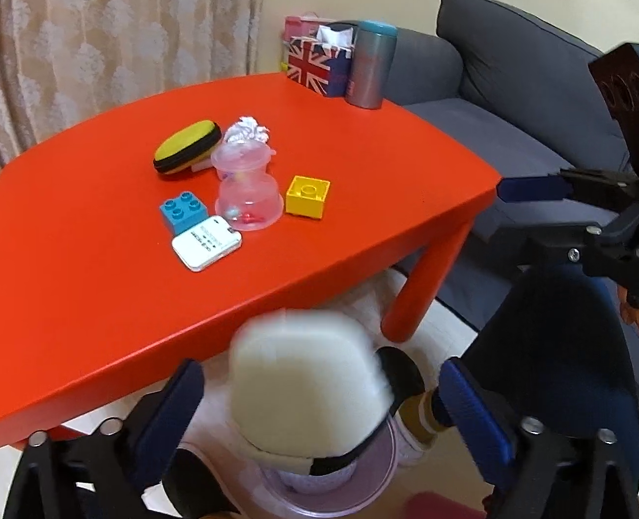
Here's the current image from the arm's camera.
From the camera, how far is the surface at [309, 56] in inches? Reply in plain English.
The camera is 18.6 inches from the surface at [309, 56].

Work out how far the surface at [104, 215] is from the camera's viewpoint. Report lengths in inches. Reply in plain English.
Maybe 9.4 inches.

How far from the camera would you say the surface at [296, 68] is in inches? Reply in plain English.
The depth is 20.6 inches.

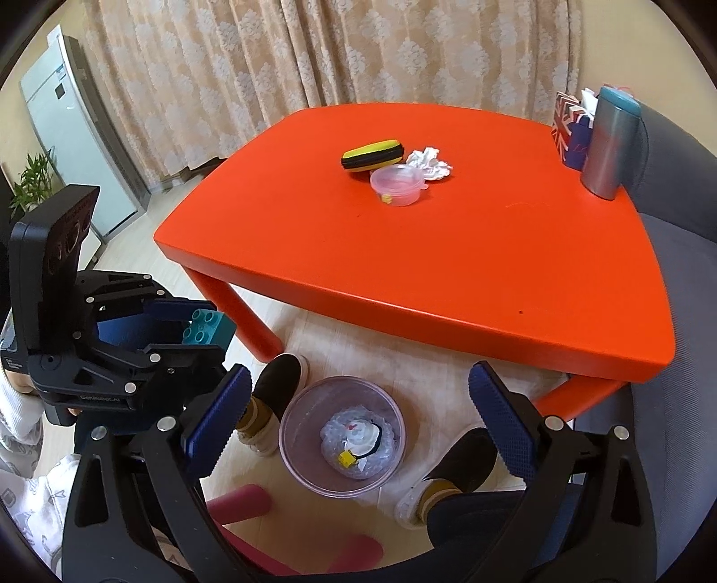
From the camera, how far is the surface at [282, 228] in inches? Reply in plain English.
The camera is 11.8 inches from the surface at [282, 228].

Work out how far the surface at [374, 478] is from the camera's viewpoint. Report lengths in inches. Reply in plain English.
Maybe 18.5 inches.

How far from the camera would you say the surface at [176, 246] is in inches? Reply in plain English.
The depth is 12.9 inches.

